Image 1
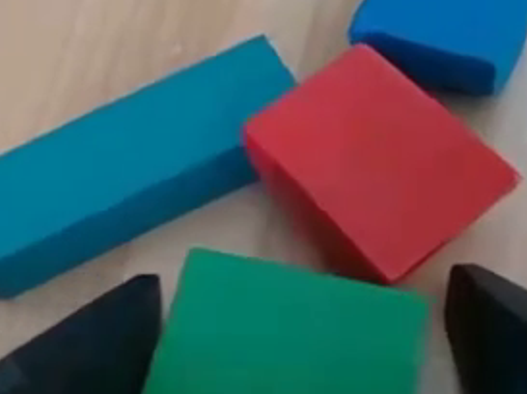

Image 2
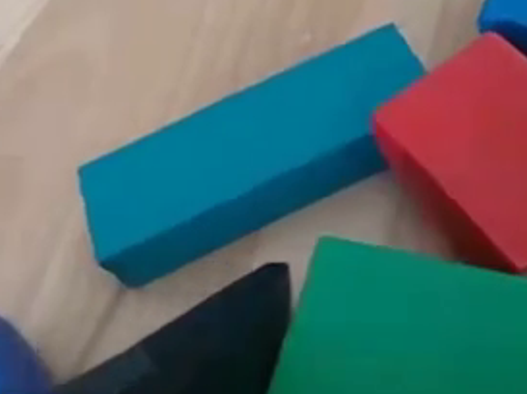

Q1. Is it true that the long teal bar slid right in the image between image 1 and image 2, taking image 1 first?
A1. yes

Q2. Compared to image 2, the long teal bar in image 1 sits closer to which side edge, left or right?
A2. left

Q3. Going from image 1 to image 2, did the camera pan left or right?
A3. left

